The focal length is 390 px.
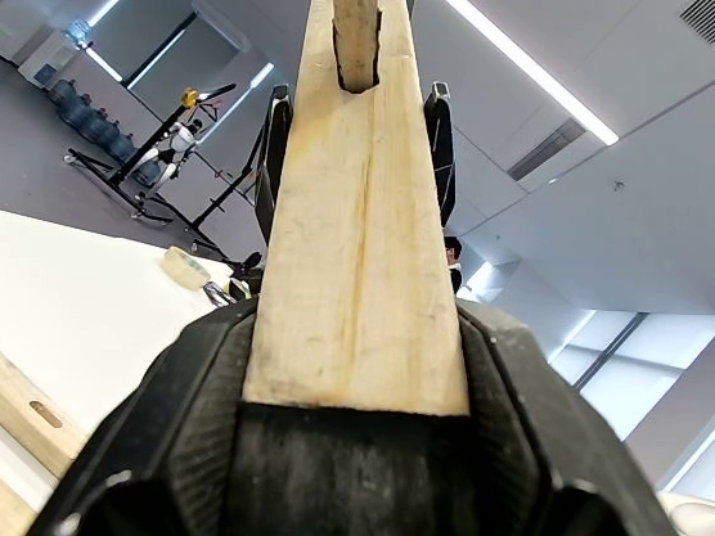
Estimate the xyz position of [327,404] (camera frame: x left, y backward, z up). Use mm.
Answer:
(5, -67, -24)

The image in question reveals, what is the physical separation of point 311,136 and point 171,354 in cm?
6.7

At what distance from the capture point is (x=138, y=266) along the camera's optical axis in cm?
81.4

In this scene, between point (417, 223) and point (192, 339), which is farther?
point (417, 223)

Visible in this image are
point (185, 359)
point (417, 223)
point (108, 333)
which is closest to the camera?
point (185, 359)

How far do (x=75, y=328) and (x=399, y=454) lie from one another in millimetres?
554

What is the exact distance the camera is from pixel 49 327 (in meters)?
0.45

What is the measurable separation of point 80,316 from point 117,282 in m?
0.18

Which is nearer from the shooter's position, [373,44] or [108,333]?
[373,44]

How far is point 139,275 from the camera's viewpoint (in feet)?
2.56

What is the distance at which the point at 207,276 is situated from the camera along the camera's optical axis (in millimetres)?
994

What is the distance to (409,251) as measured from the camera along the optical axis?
8.4 centimetres

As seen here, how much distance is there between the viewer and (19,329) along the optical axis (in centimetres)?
41.4

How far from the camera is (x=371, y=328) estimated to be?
0.245 ft

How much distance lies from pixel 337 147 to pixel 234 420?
7.1 centimetres

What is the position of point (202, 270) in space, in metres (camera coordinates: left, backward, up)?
(0.394, -1.004, -0.008)

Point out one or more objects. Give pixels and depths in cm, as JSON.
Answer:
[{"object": "crossbar", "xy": [354, 255], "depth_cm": 8.5}]

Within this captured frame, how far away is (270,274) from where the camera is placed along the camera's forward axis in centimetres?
8.4
